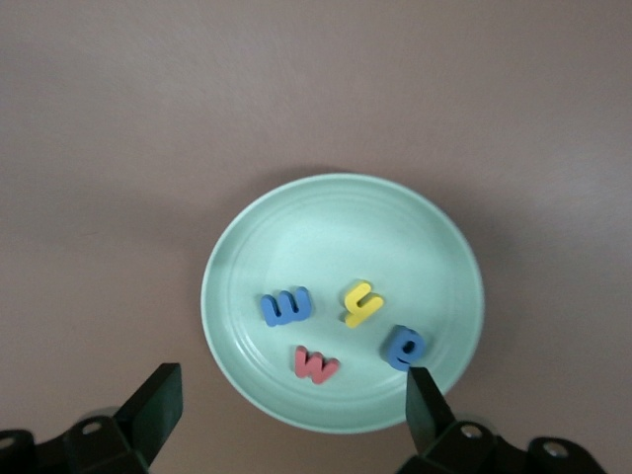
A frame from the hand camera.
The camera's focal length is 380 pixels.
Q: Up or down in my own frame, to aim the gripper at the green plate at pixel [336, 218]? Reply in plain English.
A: To aim directly at the green plate at pixel [336, 218], the end effector must shift, in its own frame, up.
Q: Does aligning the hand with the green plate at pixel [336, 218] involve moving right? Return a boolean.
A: True
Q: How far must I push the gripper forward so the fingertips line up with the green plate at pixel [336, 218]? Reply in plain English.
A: The remaining forward travel before the fingers are even with the green plate at pixel [336, 218] is 12.0 centimetres.
